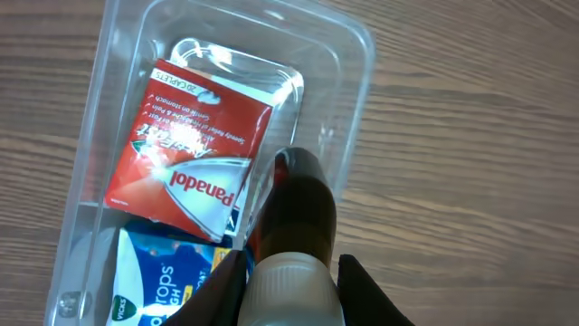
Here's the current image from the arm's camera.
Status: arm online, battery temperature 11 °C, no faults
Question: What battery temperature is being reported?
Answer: 11 °C

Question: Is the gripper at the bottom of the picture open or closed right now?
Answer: Closed or nearly closed

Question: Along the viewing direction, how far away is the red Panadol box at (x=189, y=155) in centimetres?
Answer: 16.9

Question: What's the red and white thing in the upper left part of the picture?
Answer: A Panadol box

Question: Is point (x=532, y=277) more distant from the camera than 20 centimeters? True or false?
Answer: true

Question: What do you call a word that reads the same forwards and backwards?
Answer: A palindrome

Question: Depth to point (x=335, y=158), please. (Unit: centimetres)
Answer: 26.6

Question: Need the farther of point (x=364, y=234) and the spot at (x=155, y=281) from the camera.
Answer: point (x=364, y=234)

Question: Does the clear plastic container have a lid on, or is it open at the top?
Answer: The clear container is open at the top.

